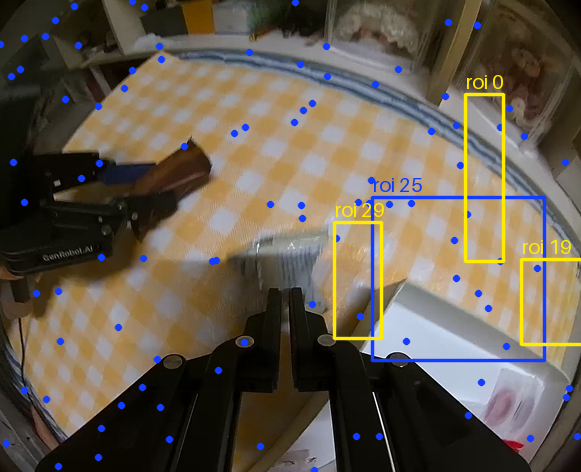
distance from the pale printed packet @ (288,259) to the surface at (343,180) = 3.4 inches
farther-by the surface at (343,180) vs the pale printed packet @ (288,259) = 1.9 inches
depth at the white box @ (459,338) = 5.4 inches
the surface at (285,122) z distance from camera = 7.8 inches
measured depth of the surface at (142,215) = 5.6 inches
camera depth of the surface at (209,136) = 7.7 inches
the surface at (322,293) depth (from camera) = 6.1 inches
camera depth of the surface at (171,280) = 6.2 inches
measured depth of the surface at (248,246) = 6.5 inches
